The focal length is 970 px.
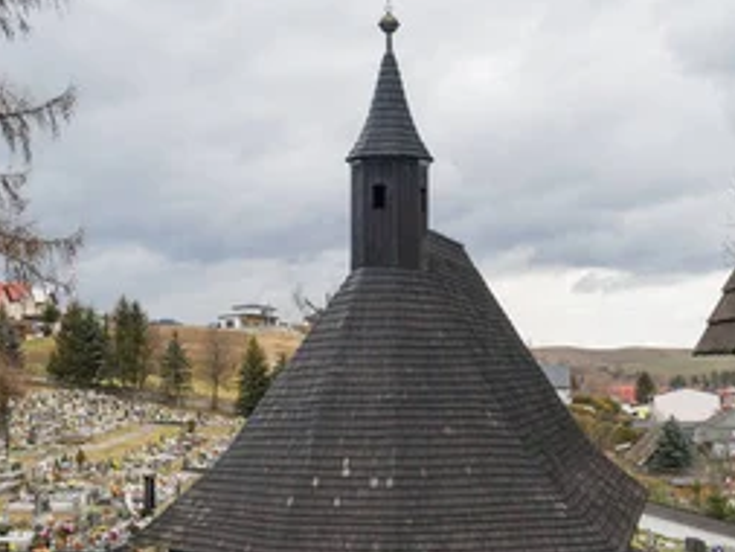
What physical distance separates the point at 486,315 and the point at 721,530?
69.6ft

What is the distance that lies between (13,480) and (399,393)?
27410 millimetres

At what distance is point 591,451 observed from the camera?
1664 cm

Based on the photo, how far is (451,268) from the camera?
1657 centimetres

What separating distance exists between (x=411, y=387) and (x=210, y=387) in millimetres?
68379

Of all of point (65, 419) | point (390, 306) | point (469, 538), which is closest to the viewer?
point (469, 538)

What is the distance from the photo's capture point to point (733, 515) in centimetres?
3460

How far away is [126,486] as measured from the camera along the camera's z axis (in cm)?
3658

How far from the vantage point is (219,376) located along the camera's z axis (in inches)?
2962

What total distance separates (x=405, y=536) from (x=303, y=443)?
2.17 m

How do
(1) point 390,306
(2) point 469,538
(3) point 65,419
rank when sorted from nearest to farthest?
1. (2) point 469,538
2. (1) point 390,306
3. (3) point 65,419

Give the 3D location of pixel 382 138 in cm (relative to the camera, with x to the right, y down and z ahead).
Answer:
(26, -218, 1546)

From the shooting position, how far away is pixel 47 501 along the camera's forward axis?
107 feet

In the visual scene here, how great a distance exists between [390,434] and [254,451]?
2.13m

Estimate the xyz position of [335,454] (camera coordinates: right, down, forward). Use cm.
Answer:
(-41, 247, 1339)

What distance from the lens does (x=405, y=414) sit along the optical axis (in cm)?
1360

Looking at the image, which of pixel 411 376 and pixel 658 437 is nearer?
pixel 411 376

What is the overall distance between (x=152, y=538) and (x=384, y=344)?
13.9 feet

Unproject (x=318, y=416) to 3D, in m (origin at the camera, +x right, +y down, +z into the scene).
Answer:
(-0.67, 2.01, 13.88)

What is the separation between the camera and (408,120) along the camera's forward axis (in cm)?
1568

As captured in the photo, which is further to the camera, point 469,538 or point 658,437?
point 658,437

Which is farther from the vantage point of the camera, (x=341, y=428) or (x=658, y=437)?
(x=658, y=437)

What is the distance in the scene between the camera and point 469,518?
40.9ft
